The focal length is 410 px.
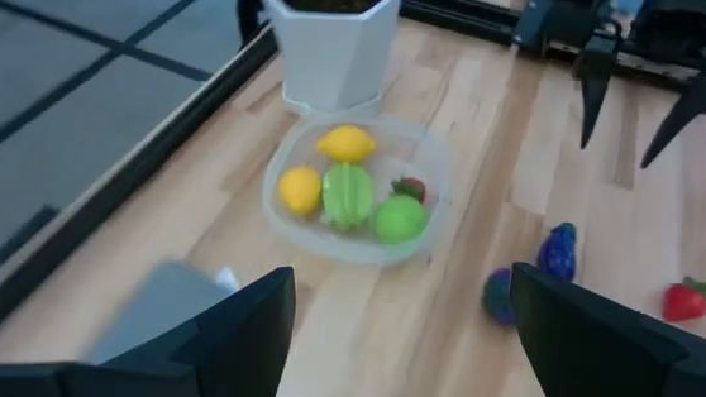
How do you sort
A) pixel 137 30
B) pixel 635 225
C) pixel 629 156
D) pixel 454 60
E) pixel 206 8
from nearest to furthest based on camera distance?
pixel 635 225, pixel 629 156, pixel 454 60, pixel 137 30, pixel 206 8

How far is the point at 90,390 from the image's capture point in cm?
3.9

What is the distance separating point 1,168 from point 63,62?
0.641 m

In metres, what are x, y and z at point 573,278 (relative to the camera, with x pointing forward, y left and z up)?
(0.366, -0.202, -0.073)

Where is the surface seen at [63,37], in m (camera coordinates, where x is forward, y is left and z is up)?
(2.017, 1.395, 0.779)

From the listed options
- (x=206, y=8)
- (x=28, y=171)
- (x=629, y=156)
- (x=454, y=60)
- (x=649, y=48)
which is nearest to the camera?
(x=649, y=48)

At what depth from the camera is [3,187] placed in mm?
1460

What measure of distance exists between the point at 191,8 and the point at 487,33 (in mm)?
2061

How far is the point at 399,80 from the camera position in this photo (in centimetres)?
56.3

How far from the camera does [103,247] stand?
394 millimetres

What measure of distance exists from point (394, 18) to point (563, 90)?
0.280 meters

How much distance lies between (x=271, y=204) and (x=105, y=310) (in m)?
0.170

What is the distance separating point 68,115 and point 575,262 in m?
1.938

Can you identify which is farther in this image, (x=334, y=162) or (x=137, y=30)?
(x=137, y=30)

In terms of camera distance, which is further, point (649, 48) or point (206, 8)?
point (206, 8)

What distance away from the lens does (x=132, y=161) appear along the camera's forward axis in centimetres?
44.0

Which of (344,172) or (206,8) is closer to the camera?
(344,172)

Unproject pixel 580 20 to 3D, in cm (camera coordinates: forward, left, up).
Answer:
(33.7, -18.8, 14.7)

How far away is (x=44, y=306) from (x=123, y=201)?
0.389 feet

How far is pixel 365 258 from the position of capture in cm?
35.3

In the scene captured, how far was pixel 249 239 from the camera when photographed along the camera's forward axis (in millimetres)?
406

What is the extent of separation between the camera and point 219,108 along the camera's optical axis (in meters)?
0.518

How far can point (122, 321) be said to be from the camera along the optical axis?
34.0 cm
